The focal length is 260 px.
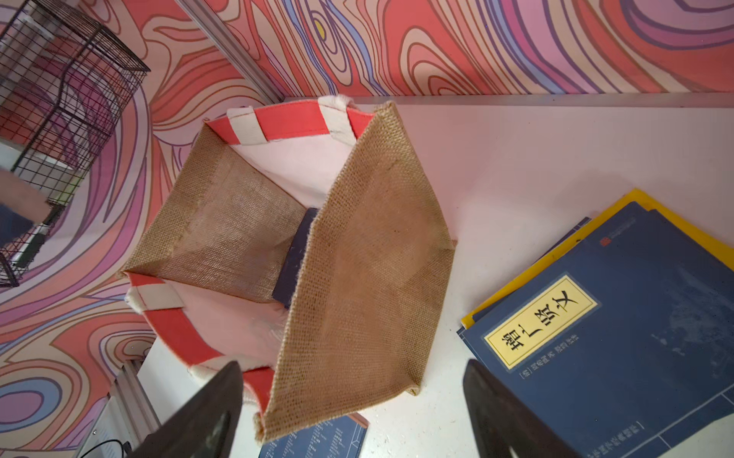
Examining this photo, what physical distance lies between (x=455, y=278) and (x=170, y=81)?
0.677 metres

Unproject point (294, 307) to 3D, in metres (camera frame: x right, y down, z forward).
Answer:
(-0.033, 0.040, 0.140)

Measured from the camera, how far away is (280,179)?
363 millimetres

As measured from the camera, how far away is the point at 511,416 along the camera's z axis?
0.071 metres

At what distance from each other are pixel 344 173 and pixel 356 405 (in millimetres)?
164

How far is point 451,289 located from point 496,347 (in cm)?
9.6

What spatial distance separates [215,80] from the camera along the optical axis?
621 mm

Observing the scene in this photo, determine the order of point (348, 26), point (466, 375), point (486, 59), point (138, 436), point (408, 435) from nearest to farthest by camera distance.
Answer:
1. point (466, 375)
2. point (408, 435)
3. point (486, 59)
4. point (348, 26)
5. point (138, 436)

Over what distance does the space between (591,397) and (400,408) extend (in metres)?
0.189

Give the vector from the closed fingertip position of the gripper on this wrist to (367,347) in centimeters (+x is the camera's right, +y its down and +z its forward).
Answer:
(1.0, 4.1, 11.6)

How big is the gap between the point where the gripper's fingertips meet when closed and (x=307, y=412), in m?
0.078

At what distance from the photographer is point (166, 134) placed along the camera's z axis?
1.883 ft

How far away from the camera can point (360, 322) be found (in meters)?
0.200

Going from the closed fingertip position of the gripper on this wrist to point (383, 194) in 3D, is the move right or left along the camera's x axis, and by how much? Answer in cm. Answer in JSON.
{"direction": "right", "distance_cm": 2.1}

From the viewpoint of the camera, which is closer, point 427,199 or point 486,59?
point 427,199

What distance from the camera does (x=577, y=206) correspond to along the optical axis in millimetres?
305

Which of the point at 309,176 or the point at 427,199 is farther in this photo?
the point at 309,176

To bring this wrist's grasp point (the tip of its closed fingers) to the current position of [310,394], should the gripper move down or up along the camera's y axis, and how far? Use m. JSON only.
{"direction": "down", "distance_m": 0.041}

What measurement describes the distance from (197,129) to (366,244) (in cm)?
62.2

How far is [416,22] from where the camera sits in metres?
0.397

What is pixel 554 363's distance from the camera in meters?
0.224

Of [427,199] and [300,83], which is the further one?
[300,83]

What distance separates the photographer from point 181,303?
0.815ft

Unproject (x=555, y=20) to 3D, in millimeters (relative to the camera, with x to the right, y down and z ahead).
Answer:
(248, -239, 315)

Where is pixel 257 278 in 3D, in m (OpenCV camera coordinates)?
(-0.147, 0.071, 0.391)

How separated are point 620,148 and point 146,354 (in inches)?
38.77

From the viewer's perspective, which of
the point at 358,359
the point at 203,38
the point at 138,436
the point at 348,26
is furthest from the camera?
the point at 203,38
